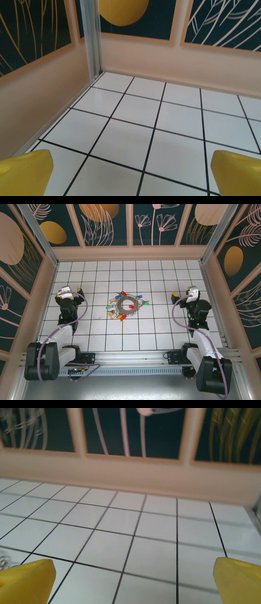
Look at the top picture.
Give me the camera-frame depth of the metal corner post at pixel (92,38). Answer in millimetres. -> approximately 504 mm
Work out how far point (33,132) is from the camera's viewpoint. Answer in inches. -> approximately 13.8 in
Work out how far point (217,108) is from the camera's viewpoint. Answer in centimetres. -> approximately 39.5 cm
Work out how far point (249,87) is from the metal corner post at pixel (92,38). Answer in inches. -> approximately 19.3 in
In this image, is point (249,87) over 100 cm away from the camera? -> no
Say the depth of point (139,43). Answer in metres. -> approximately 0.495 m
